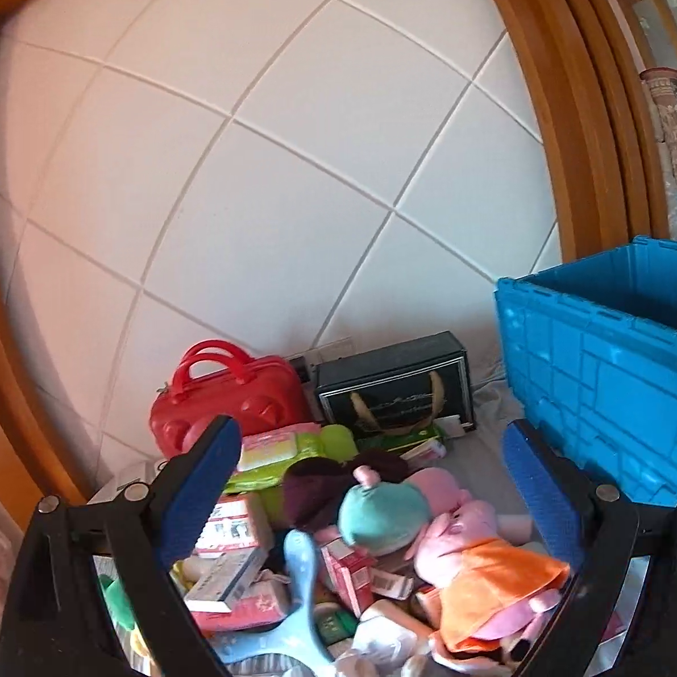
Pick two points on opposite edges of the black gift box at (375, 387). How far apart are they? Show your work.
True size ≈ 27.6 cm
Endpoints: (316, 393), (469, 379)
Size in pixels = √((469 - 316)² + (393 - 379)²) = 154 px
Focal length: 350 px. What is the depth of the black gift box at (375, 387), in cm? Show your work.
Depth = focal length · true size / size in pixels = 350 · 27.6 / 154 = 62.7 cm
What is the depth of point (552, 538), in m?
0.070
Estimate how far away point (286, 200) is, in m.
0.698
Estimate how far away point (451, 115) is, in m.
0.724
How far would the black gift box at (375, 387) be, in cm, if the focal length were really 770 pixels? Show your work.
Depth = focal length · true size / size in pixels = 770 · 27.6 / 154 = 138.0 cm
